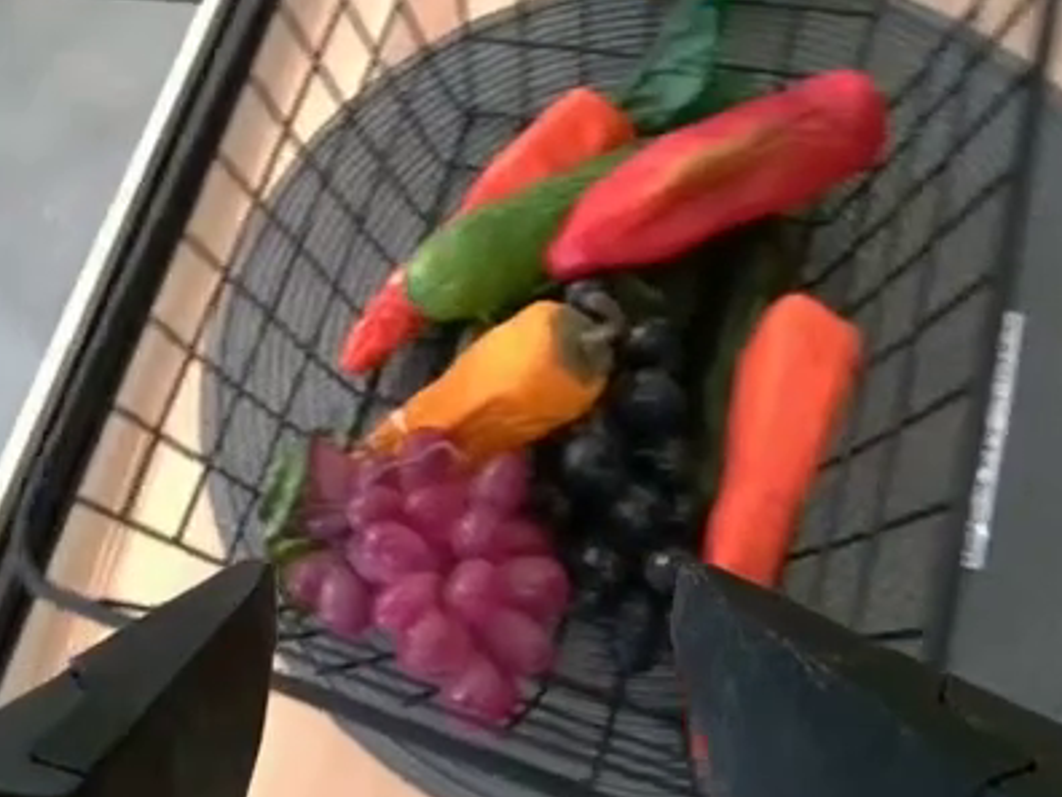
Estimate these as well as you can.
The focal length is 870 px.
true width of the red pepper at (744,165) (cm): 3.7
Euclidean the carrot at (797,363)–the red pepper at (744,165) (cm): 7.1
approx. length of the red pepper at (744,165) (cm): 11.9
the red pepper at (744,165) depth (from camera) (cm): 28.0
